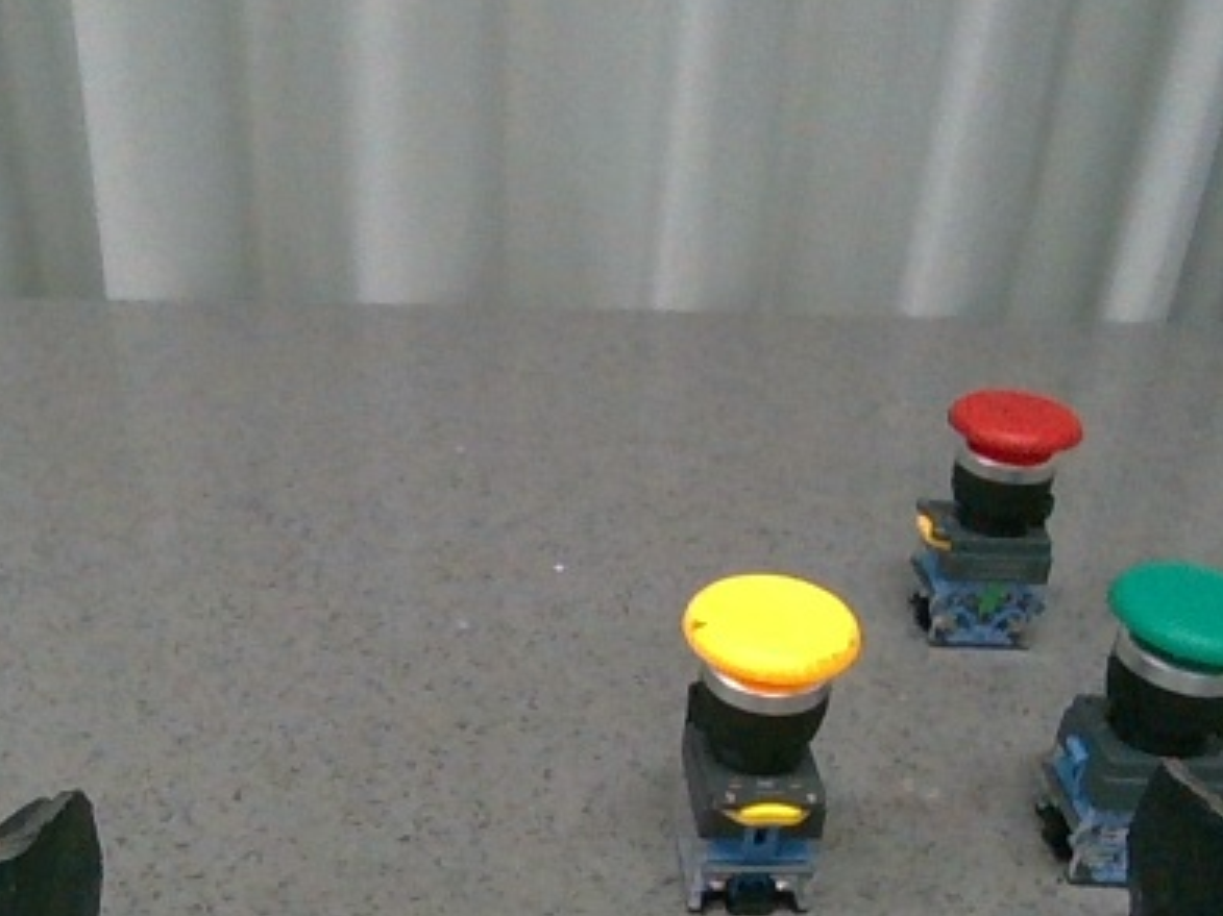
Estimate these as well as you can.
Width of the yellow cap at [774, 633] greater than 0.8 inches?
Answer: yes
